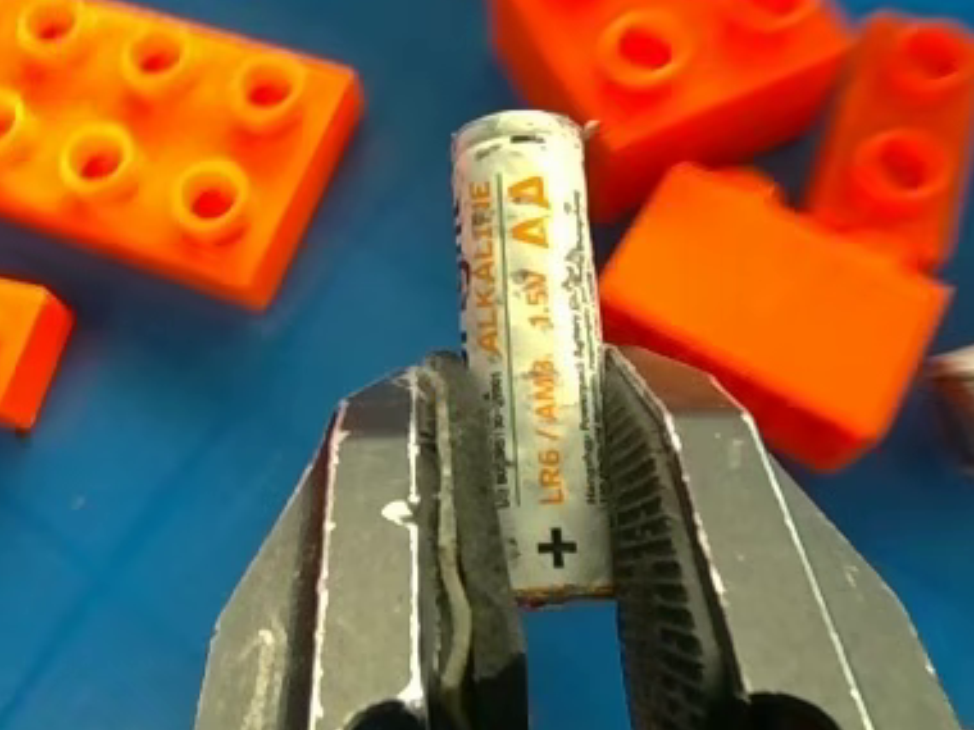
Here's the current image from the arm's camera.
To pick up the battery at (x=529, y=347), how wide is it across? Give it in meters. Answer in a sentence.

From the image, the width of the battery at (x=529, y=347) is estimated at 0.012 meters.

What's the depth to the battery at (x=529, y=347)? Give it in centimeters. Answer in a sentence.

The battery at (x=529, y=347) lies at roughly 9.2 centimeters from the camera.

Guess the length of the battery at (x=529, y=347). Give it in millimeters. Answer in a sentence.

The true length of the battery at (x=529, y=347), not its pixel size, is 45 millimeters.

